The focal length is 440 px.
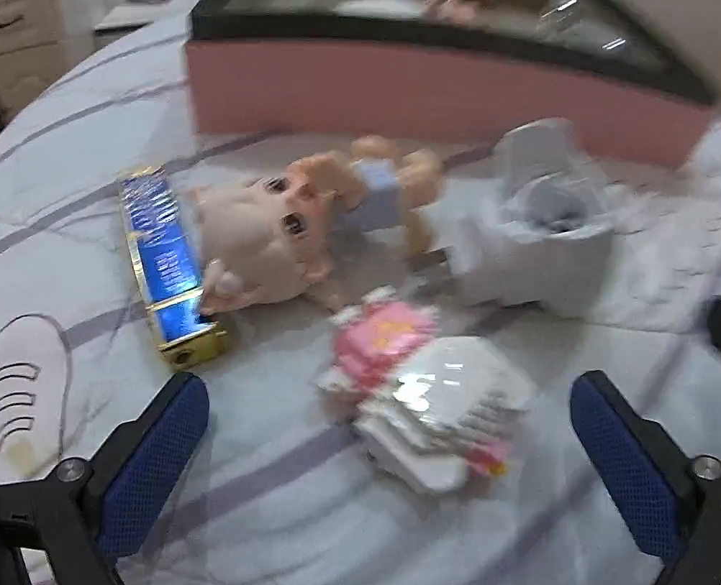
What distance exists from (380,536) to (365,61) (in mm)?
163

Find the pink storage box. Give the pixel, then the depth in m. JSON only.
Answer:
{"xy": [440, 99], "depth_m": 0.174}

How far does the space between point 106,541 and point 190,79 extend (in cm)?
16.7

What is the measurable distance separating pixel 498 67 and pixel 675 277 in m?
0.119

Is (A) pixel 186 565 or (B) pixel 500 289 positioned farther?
(B) pixel 500 289

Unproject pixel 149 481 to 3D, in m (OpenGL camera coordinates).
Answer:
(-0.044, -0.040, -0.079)

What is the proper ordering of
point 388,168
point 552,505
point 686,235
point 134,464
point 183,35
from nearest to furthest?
point 134,464, point 552,505, point 388,168, point 686,235, point 183,35

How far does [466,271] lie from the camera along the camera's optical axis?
12.9 centimetres

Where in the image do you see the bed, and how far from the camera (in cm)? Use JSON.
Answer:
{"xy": [324, 566], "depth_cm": 9.2}

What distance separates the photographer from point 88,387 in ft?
0.359

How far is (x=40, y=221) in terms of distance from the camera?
140mm

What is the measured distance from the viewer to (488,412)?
0.099 m

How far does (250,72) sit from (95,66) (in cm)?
13.6

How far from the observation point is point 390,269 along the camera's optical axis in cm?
14.7

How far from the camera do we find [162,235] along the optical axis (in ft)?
0.425

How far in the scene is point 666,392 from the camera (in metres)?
0.125

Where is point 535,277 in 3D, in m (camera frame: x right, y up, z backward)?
(0.051, 0.004, -0.122)

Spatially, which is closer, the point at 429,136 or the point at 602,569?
the point at 602,569

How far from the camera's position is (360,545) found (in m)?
0.096
